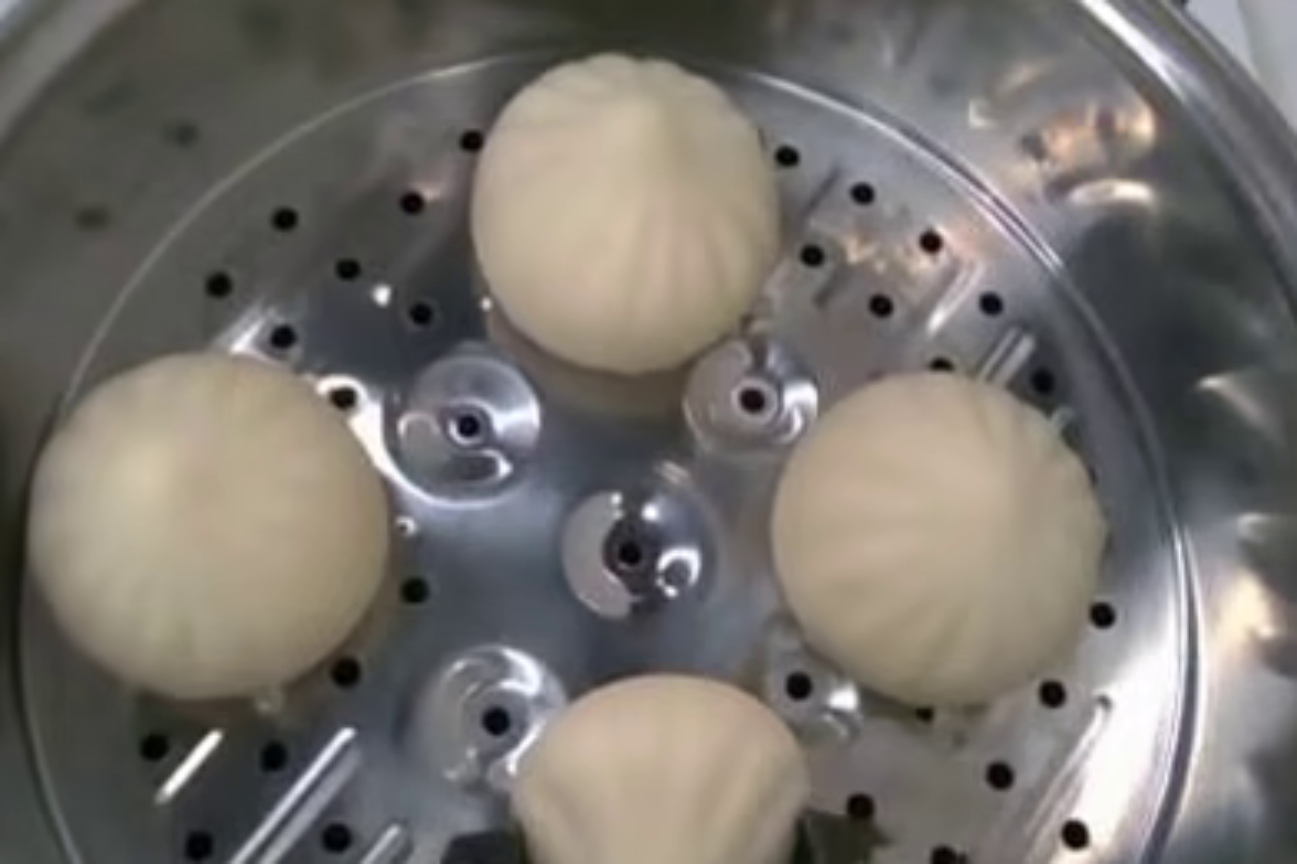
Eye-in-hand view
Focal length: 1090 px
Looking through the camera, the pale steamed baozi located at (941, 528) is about 22.5 cm away.
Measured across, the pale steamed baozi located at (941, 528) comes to 7.0 cm.
